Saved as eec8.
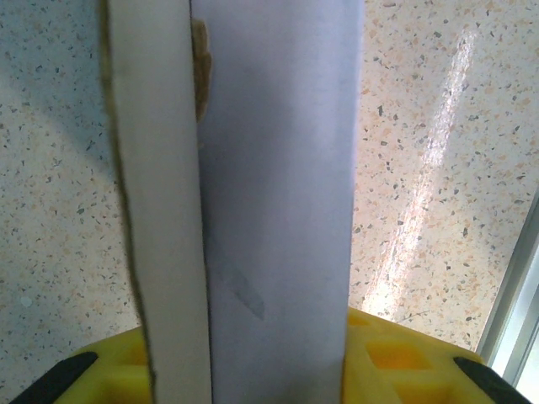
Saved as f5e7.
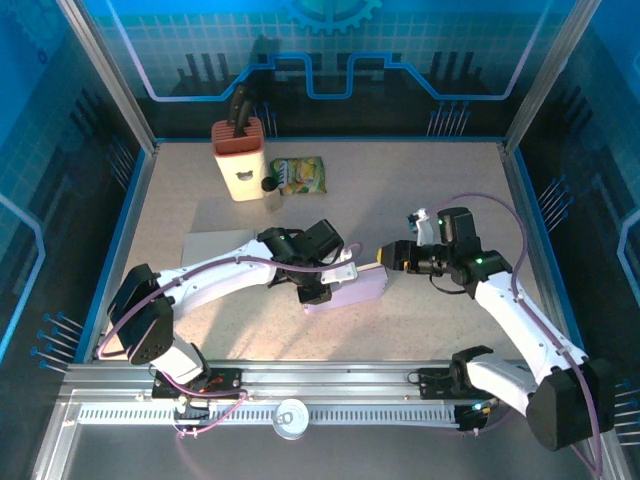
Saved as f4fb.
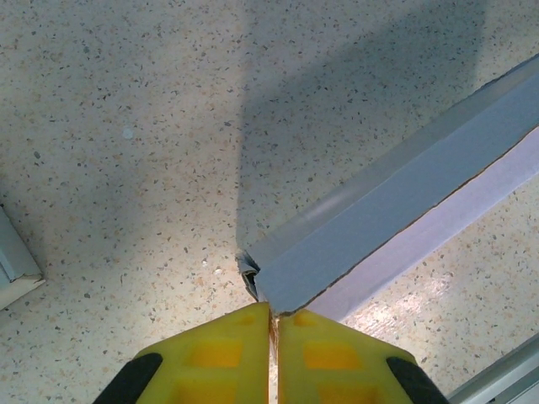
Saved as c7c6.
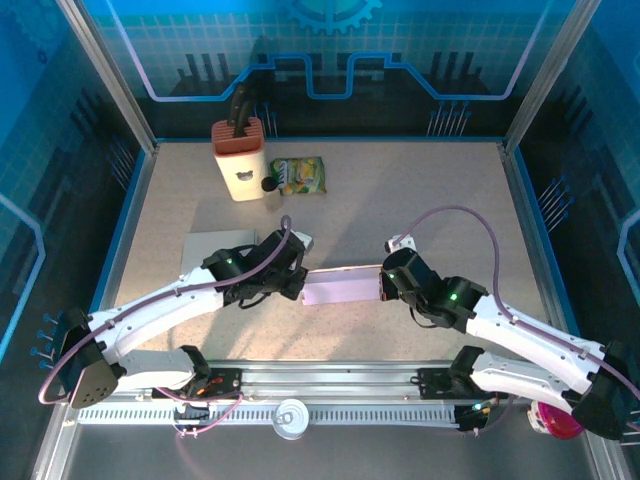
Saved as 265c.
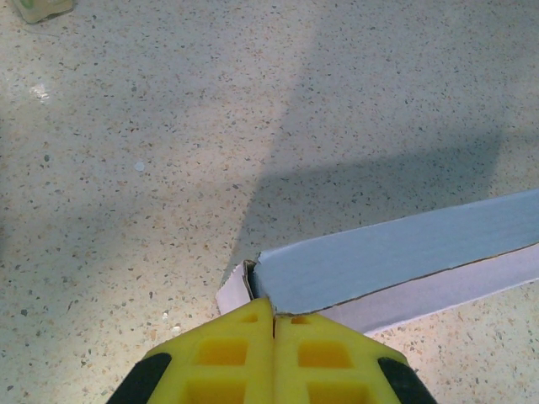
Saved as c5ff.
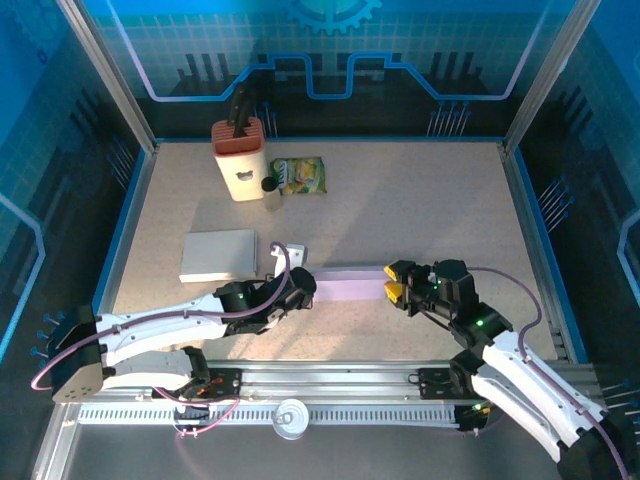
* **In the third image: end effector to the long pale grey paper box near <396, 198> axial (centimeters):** 2.4
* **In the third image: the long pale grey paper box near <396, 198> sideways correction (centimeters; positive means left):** -3.7
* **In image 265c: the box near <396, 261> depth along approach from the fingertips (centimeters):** 2.3
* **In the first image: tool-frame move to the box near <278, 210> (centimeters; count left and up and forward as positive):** -0.1, 4.5, -1.6
